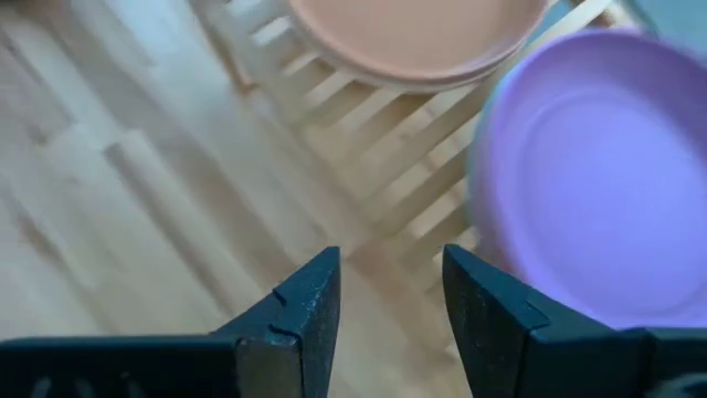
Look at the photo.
<question>I need the offset from my fingertips to the purple plate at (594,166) along my own left/right, up/down and forward/back axes. Give it in inches. Number only. Positive means left and down and forward.</question>
<answer>[-5.1, 0.0, 4.3]</answer>
